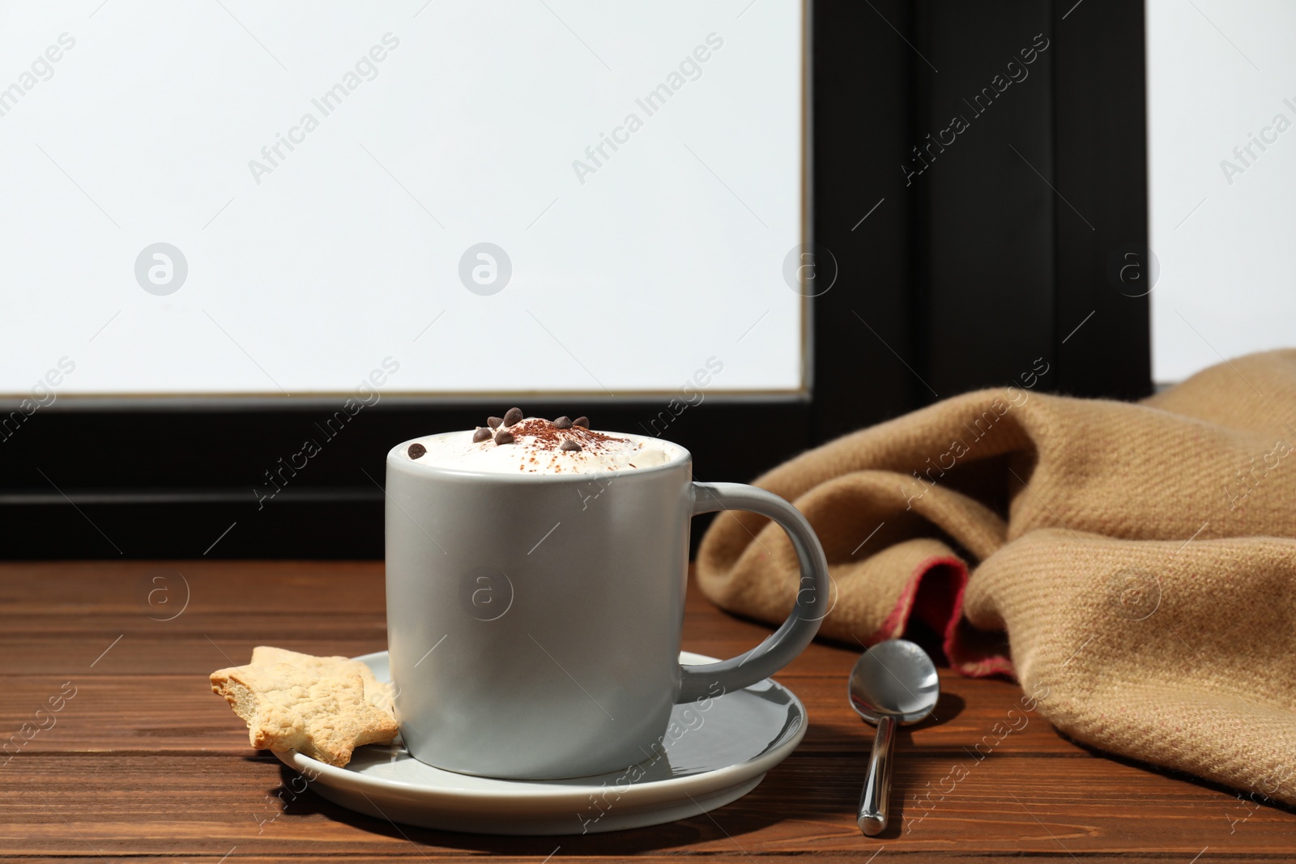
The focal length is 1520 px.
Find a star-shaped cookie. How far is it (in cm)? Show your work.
Pixel: (304, 706)
Endpoints: (211, 680), (397, 731)
Size in the image = sqrt((397 - 211)^2 + (731 - 680)^2) = 193 px
True size: about 5.5 cm
Depth = focal length * true size / size in the image = 1520 * 5.5 / 193 = 43.3 cm
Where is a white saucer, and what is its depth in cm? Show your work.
Pixel: (578, 803)
Endpoints: (317, 792), (800, 741)
Size in the image = sqrt((800 - 317)^2 + (792 - 741)^2) = 486 px
True size: about 13.2 cm
Depth = focal length * true size / size in the image = 1520 * 13.2 / 486 = 41.3 cm
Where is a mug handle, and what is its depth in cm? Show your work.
Pixel: (800, 611)
Endpoints: (748, 684), (779, 498)
Size in the image = sqrt((779 - 748)^2 + (684 - 498)^2) = 189 px
True size: about 5.6 cm
Depth = focal length * true size / size in the image = 1520 * 5.6 / 189 = 45.0 cm
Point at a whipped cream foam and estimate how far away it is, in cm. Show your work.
Pixel: (539, 449)
Endpoints: (405, 449), (682, 449)
Size in the image = 682 - 405 = 277 px
True size: about 7.9 cm
Depth = focal length * true size / size in the image = 1520 * 7.9 / 277 = 43.4 cm
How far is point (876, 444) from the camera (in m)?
0.595
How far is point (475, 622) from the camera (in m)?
0.412
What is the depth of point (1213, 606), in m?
0.484
